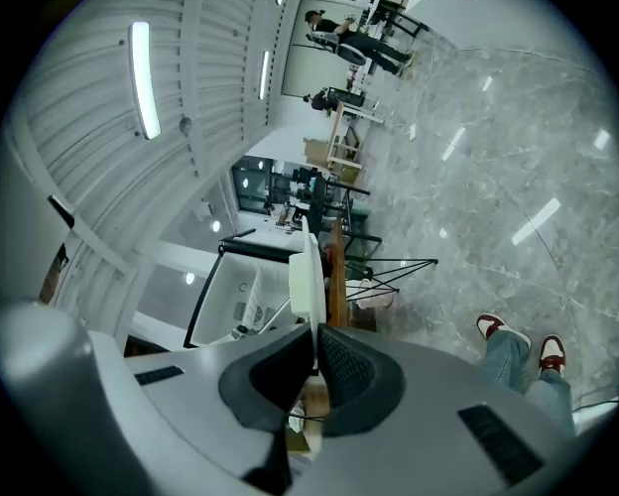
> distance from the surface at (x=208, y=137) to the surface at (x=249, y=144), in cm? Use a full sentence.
Measured in 3D, the distance from the surface at (x=208, y=137) to the surface at (x=249, y=144) is 173.4 cm.
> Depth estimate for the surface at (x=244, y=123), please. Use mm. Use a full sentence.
From the lens, the surface at (x=244, y=123) is about 3718 mm away.
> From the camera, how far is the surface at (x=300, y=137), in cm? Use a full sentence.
From where the picture was taken, the surface at (x=300, y=137) is about 613.1 cm away.
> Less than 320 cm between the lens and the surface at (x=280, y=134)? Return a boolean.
False
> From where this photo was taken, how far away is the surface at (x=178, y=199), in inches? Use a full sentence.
Along the camera's viewing axis, the surface at (x=178, y=199) is 87.5 in out.
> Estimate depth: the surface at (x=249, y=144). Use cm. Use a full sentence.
The distance from the camera to the surface at (x=249, y=144) is 409.1 cm.
